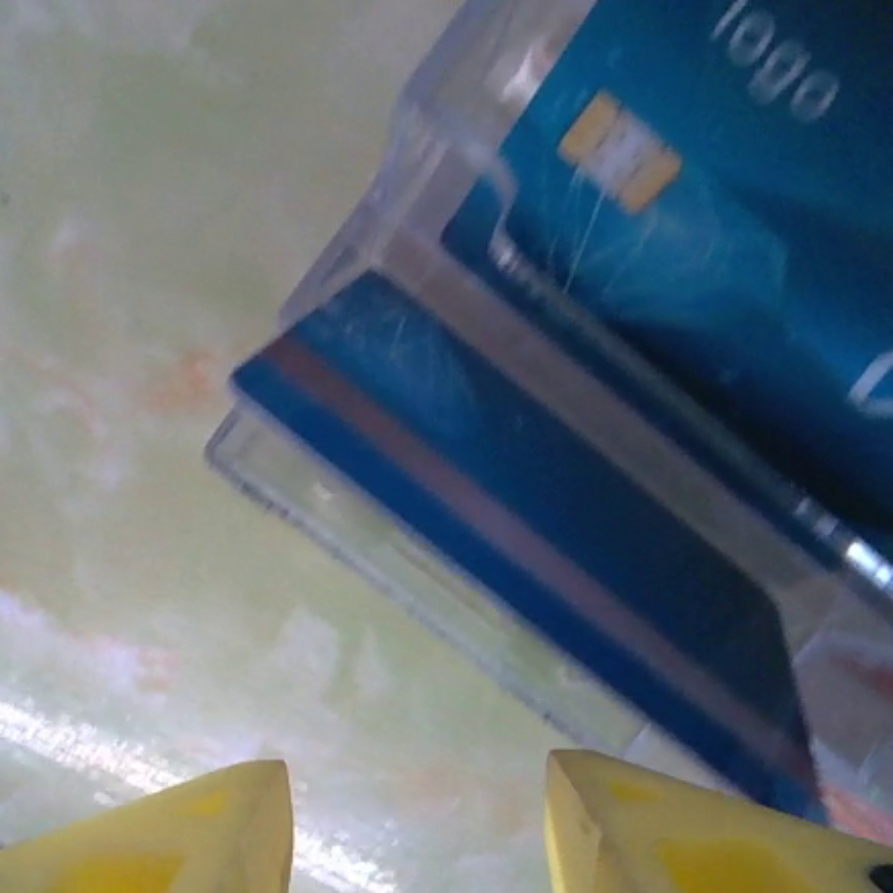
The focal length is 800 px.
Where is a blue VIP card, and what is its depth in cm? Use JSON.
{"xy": [371, 384], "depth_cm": 9.5}
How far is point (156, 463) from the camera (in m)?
0.154
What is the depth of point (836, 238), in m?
0.071
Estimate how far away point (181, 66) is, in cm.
14.4
